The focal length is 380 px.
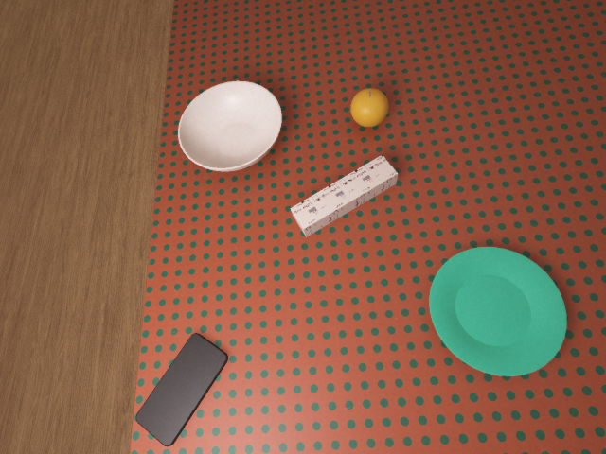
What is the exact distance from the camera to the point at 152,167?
1.640 metres

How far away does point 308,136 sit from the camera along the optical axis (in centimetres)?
71.6

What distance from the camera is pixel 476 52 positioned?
2.419ft

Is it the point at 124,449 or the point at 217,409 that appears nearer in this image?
the point at 217,409

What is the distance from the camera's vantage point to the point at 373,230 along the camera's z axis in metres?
0.630

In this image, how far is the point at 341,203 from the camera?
2.018ft

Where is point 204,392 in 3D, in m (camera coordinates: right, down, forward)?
(-0.145, 0.244, 0.563)

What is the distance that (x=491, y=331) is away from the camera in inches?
21.50

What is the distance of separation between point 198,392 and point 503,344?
1.459 feet

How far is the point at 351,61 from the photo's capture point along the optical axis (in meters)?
0.770

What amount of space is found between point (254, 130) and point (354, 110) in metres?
0.196

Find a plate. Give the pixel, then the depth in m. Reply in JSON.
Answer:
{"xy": [498, 311], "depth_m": 0.555}

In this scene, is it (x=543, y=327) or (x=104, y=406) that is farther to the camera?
(x=104, y=406)

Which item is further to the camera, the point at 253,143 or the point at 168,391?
the point at 253,143

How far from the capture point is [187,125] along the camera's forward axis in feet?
2.341

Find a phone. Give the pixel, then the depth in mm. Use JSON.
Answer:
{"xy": [182, 389], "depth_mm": 568}

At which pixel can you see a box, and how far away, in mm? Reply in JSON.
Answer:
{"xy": [344, 195], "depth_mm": 620}

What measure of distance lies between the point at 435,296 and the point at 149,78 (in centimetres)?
178.1

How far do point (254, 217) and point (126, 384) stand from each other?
39.44 inches

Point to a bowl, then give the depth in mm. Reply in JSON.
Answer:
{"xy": [230, 126], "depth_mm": 744}

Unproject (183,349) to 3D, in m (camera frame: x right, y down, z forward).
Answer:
(-0.185, 0.190, 0.590)
